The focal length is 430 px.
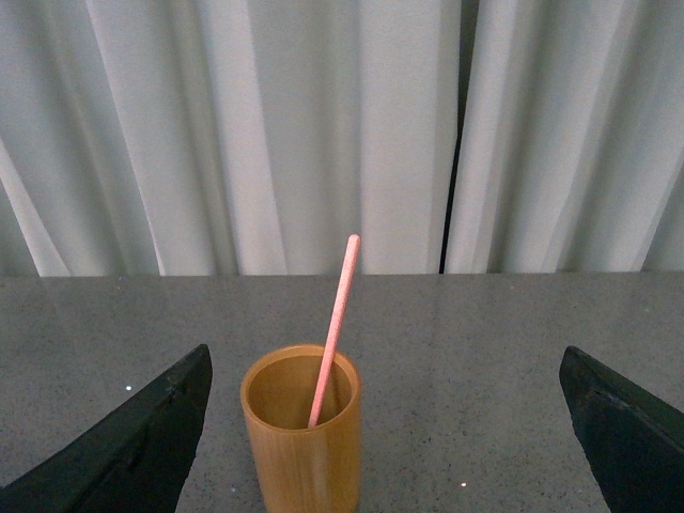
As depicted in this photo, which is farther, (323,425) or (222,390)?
(222,390)

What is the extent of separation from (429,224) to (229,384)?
0.35 m

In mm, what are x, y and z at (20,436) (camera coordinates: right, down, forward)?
(-318, 173, 417)

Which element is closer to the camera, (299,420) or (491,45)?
(299,420)

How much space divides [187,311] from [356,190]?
0.972 ft

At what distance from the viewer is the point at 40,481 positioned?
0.200 ft

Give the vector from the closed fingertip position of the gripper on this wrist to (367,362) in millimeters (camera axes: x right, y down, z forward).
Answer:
(21, 95, 397)

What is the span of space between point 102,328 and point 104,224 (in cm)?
19.9

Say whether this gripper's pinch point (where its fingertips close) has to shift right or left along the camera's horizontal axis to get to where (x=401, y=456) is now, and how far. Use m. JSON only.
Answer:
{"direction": "right", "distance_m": 0.046}

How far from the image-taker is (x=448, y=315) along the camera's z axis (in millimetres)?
573

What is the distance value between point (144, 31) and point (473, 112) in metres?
0.41

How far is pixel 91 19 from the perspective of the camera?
1.533 feet

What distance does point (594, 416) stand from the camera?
87 millimetres

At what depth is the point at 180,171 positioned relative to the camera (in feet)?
1.93

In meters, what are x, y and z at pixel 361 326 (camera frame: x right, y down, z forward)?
(0.026, 0.084, 0.556)

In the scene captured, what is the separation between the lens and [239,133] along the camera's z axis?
21.72 inches

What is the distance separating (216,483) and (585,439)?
0.35 metres

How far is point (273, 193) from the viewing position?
1.947 feet

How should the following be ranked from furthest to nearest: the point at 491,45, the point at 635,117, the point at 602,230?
the point at 602,230 → the point at 635,117 → the point at 491,45

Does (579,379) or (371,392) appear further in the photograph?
(371,392)

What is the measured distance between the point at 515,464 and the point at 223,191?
51.2 centimetres

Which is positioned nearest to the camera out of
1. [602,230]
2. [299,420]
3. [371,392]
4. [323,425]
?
[323,425]

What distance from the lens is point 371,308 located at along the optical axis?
23.27 inches

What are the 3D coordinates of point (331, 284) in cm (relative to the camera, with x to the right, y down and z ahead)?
(-1.6, 3.4, 64.5)

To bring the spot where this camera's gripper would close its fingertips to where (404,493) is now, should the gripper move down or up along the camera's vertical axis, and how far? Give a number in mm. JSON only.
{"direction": "down", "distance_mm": 173}

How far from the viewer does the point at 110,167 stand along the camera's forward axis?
0.64 meters

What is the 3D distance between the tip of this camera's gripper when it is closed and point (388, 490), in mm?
312
